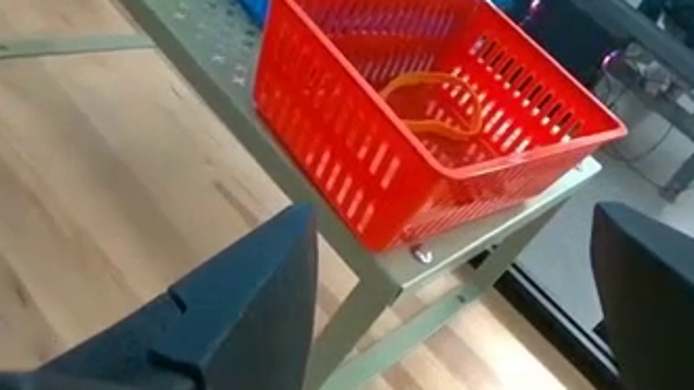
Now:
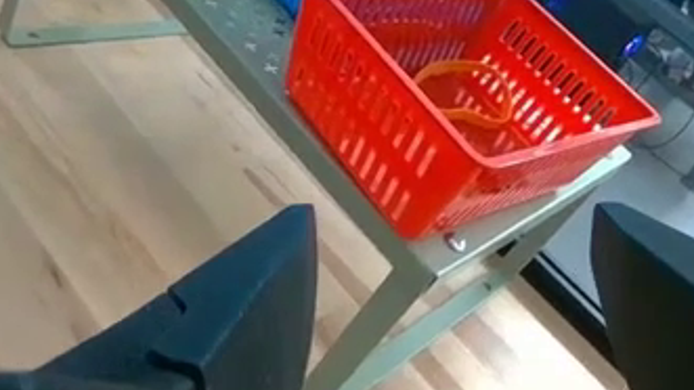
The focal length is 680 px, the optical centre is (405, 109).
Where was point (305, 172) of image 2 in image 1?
[272, 185]
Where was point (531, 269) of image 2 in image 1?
[504, 281]
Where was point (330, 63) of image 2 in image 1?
[296, 75]
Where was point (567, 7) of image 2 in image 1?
[543, 21]
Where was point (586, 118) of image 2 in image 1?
[554, 129]
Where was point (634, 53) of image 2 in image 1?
[611, 66]
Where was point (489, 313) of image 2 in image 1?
[462, 326]
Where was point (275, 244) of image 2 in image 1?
on the gripper
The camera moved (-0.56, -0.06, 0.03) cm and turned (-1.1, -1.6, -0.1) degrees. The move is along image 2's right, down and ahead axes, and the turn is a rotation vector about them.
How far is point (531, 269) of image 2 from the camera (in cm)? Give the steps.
Match in image 1: (504, 281)
Lens distortion: small
Without the rotation = (504, 281) rotated by (1.1, 1.6, 0.1) degrees = (523, 268)
Parallax in x = 523 - 531 = -8 px, too small to triangulate
Depth ≈ 50.4 cm
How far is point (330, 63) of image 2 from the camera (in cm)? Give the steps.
Match in image 1: (296, 75)
Lens distortion: small
Without the rotation = (296, 75) rotated by (1.1, 1.6, 0.1) degrees = (315, 62)
Parallax in x = 315 - 330 = -15 px
Pixels from centre = 315 - 405 = -90 px
Depth = (focal length * move right - pixels from centre * move ahead) / parallax = (680 * (-0.56) - (-90) * 0.03) / (-15) = (-380.8 - (-2.7)) / (-15) = -378.1 / (-15) = 25.2 cm
